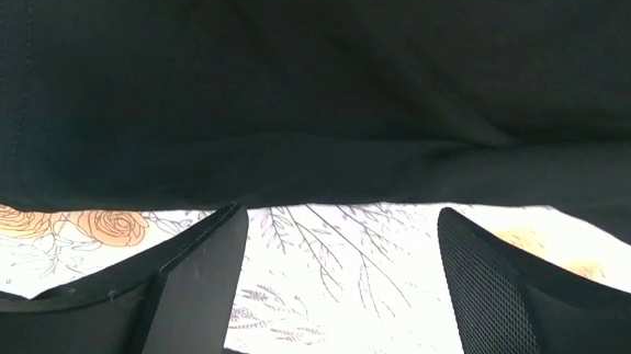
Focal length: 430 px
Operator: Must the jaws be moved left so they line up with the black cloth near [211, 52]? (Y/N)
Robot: Y
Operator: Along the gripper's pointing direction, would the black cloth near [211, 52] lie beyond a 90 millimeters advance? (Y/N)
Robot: N
